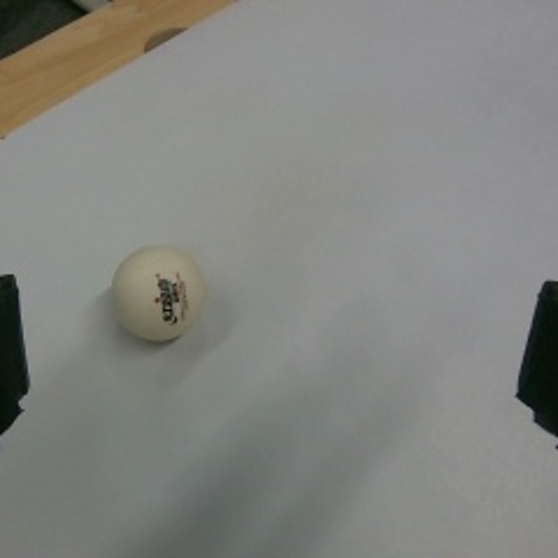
Find the distance between the ping-pong ball at x=159, y=282 and the camera. In millimeters, please.
=> 199
Tell me how wide the ping-pong ball at x=159, y=282 is. In millimeters, please.
=> 38
